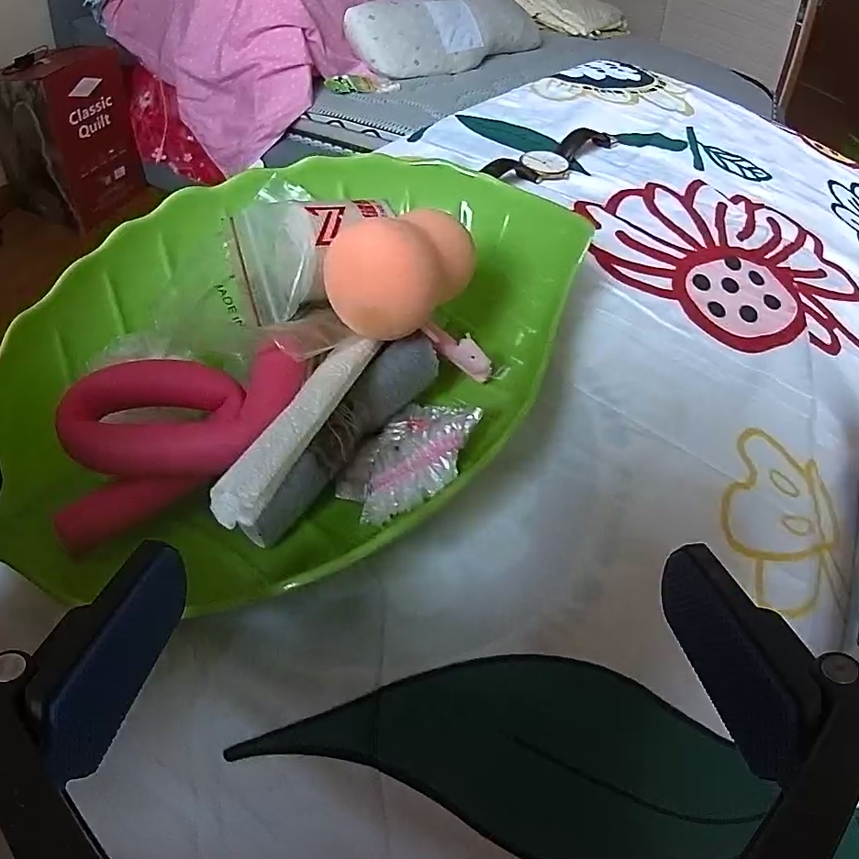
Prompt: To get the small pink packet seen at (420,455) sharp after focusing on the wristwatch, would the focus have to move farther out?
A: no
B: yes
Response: A

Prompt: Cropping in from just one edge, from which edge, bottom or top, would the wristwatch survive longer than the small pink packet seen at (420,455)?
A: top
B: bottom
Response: B

